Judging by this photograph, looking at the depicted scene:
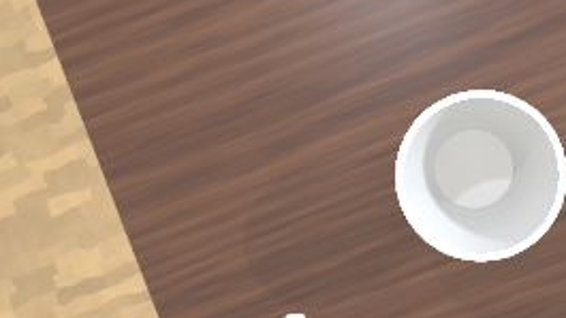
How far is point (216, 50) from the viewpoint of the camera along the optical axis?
1.084 feet

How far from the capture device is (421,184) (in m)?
0.256

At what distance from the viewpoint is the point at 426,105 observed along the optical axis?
297 mm

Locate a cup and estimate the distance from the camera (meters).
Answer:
[481, 176], 0.285 meters

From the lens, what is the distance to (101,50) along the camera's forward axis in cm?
34.9

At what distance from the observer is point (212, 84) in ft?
1.088

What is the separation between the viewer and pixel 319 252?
0.316 meters
